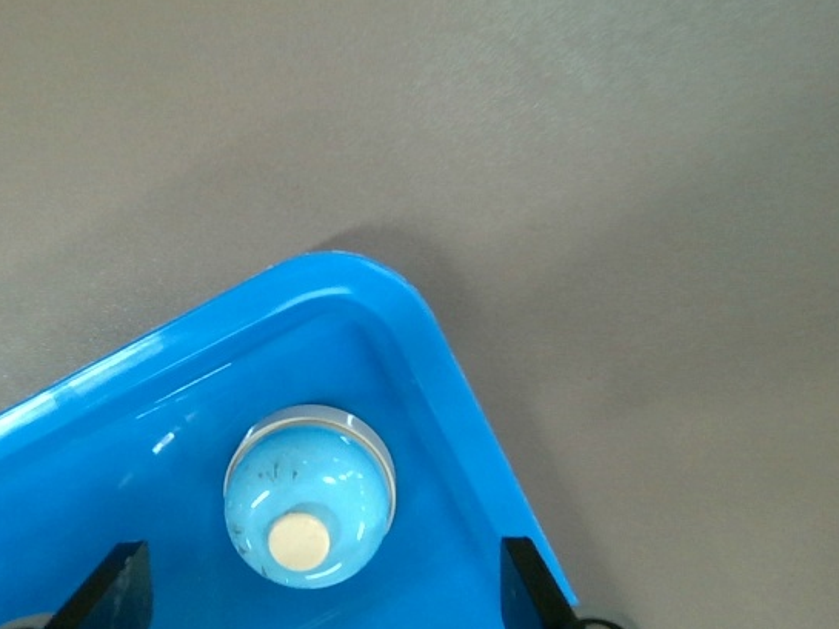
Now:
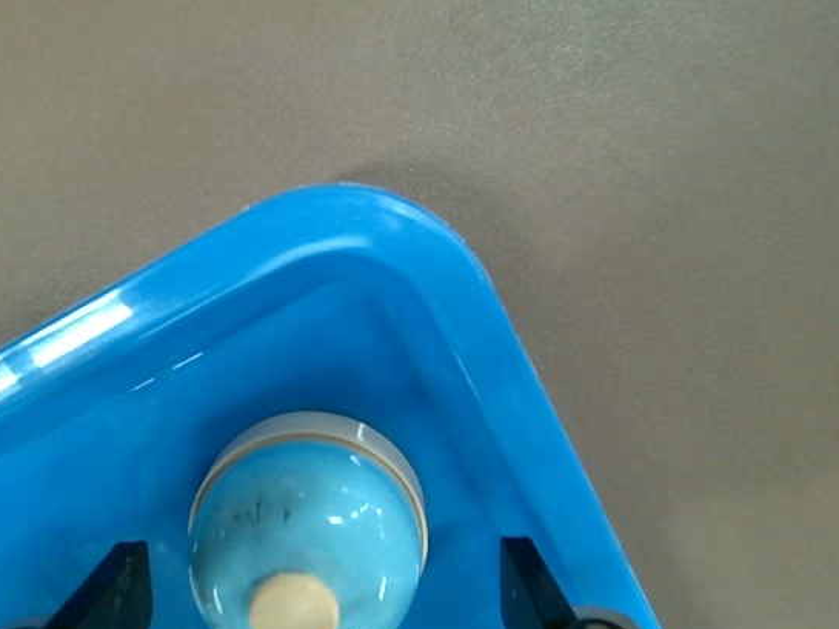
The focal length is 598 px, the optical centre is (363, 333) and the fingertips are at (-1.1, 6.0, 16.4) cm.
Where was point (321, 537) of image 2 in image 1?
[319, 491]
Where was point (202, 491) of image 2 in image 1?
[234, 460]
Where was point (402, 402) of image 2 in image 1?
[378, 398]
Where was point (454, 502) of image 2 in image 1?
[414, 468]
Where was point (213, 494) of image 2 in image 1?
[243, 460]
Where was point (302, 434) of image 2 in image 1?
[306, 420]
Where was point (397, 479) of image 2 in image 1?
[374, 453]
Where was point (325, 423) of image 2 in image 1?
[322, 413]
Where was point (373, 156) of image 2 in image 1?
[359, 222]
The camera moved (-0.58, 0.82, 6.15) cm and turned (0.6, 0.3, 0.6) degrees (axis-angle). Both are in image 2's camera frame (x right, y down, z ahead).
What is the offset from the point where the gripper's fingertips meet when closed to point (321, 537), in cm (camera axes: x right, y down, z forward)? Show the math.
Same point in image 1: (319, 491)
Lens distortion: small
With the camera's turn undone = (319, 491) rotated by (-0.6, -0.3, -0.6) degrees = (317, 498)
Parallax in y = 498 − 537 = -39 px
Pixels from centre = 498 − 333 = 165 px
Depth = (focal length × move down − pixels from centre × move ahead) / parallax = (598 × 0.82 − 165 × 6.15) / (-39) = (490.36 − 1014.75) / (-39) = -524.39 / (-39) = 13.4 cm
Right of the camera = (x − centre x) × depth / focal length = (321 − 363) × 13.4 / 598 = -0.9 cm
Down from the camera = (y − centre y) × depth / focal length = (537 − 333) × 13.4 / 598 = 4.6 cm
Offset = (right, down, depth) − fingertips = (-0.9, 4.6, 13.4) − (-1.1, 6.0, 16.4) = (0.2, -1.4, -3.0) cm
Would the fingertips close on that exact spot? maybe
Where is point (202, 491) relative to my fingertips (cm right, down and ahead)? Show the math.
Same point in image 1: (234, 460)
Lens distortion: small
With the camera's turn undone = (234, 460) rotated by (-0.6, -0.3, -0.6) degrees = (232, 468)
Parallax in x = 232 − 202 = 30 px
Pixels from centre = 232 − 363 = -131 px
Depth = (focal length × move right − pixels from centre × move ahead) / parallax = (598 × (-0.58) − (-131) × 6.15) / 30 = (-346.84 − (-805.65)) / 30 = 458.81 / 30 = 15.3 cm
Right of the camera = (x − centre x) × depth / focal length = (202 − 363) × 15.3 / 598 = -4.1 cm
Down from the camera = (y − centre y) × depth / focal length = (491 − 333) × 15.3 / 598 = 4.0 cm
Offset = (right, down, depth) − fingertips = (-4.1, 4.0, 15.3) − (-1.1, 6.0, 16.4) = (-3.0, -2.0, -1.1) cm
Would the fingertips close on that exact spot? no
